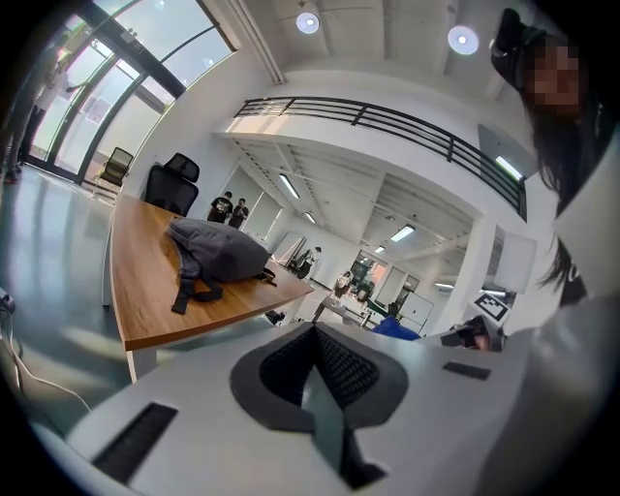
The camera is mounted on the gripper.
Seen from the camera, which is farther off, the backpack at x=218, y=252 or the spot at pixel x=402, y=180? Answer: The spot at pixel x=402, y=180.
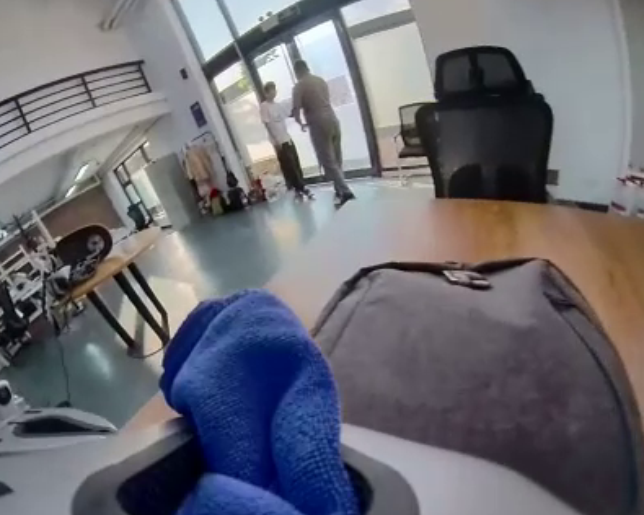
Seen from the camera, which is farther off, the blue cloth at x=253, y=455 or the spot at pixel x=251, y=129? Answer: The spot at pixel x=251, y=129.
